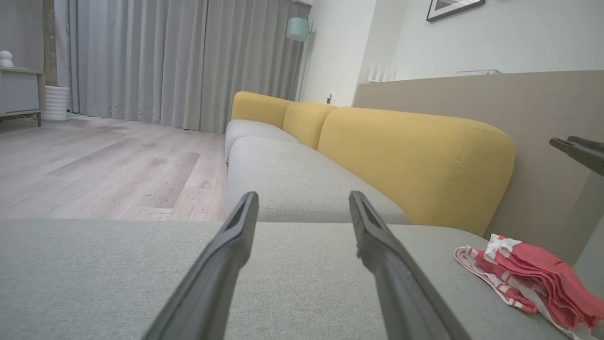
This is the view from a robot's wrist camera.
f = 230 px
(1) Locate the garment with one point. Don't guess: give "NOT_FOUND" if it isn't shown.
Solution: column 529, row 279
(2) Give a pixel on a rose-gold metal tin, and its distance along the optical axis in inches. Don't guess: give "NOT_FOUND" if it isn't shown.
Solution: NOT_FOUND
